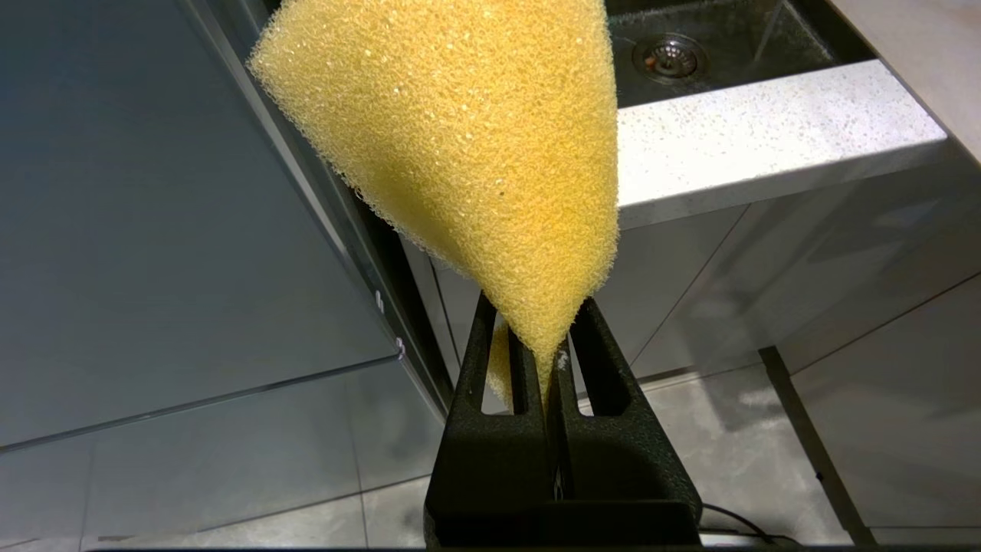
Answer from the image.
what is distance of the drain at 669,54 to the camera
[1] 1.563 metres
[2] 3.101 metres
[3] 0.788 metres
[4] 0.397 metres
[3]
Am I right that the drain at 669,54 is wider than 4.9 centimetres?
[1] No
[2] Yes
[2]
